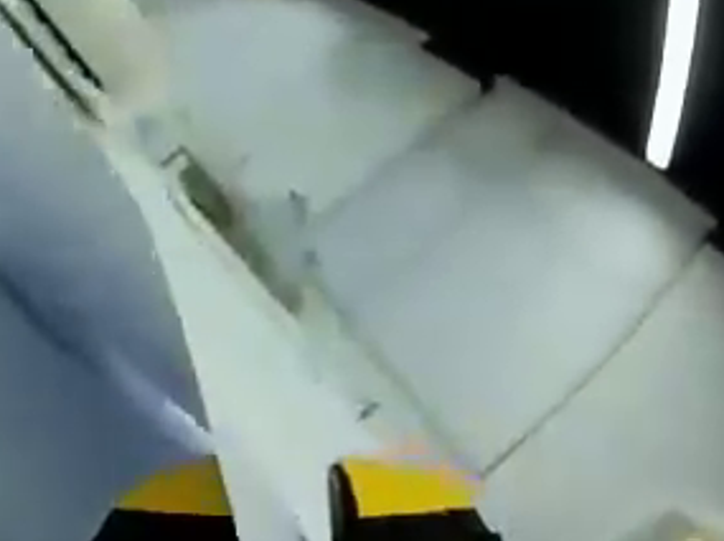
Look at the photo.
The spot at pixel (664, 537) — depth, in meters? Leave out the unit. 0.17
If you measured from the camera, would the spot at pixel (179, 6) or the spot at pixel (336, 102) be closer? spot at pixel (336, 102)
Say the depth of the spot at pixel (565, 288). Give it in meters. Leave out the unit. 2.57
